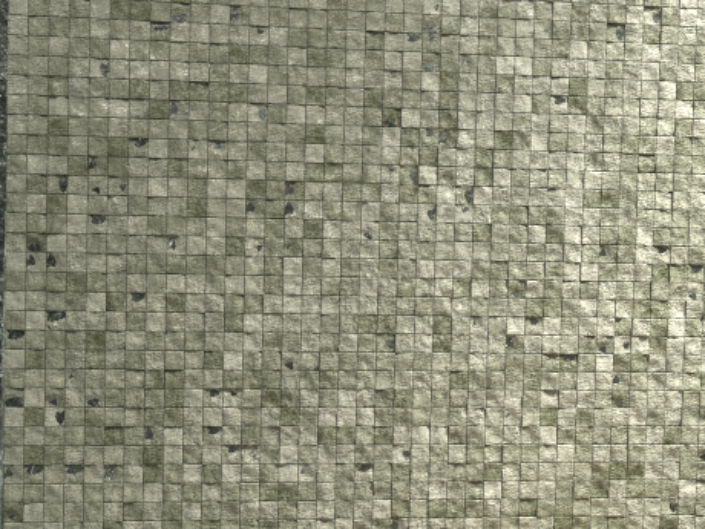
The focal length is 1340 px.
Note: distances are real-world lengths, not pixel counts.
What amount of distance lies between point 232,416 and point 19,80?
416 mm

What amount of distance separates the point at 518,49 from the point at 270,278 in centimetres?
37

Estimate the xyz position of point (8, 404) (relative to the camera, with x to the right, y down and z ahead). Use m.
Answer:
(-0.36, 0.15, 1.46)

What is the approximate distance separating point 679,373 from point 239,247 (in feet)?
1.67

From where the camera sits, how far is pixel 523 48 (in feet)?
4.75

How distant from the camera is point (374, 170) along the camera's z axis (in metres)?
1.45

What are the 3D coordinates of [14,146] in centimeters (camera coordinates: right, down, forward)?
(-35, -12, 143)

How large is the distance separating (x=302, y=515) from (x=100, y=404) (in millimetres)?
247

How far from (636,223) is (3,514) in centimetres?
75

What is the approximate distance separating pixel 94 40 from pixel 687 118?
65 cm

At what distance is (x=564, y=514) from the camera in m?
1.49

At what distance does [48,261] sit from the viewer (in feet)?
4.75

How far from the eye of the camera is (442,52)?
1.45 meters

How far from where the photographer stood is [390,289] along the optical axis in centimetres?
147

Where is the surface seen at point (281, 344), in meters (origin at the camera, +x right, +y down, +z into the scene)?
(-0.08, 0.09, 1.47)

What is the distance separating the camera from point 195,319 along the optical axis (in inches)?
57.4

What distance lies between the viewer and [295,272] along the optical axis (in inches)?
57.4

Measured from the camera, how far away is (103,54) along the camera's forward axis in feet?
4.69
